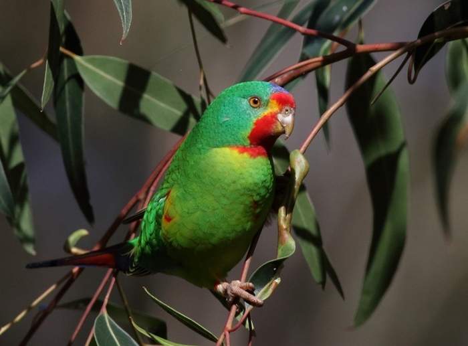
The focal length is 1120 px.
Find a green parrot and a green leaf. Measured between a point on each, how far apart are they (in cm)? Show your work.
Green parrot: at (209, 196), depth ≈ 56.6 cm
Green leaf: at (380, 179), depth ≈ 66.2 cm
Difference in the image plane ≈ 9.9 cm
Depth difference = 66.2 - 56.6 = 9.6 cm
Distance = sqrt(difference in the image plane^2 + depth difference^2) = sqrt(9.9^2 + 9.6^2) = 13.8 cm
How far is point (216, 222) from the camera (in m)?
0.56
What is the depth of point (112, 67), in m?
0.68
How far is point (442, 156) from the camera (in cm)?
55.4
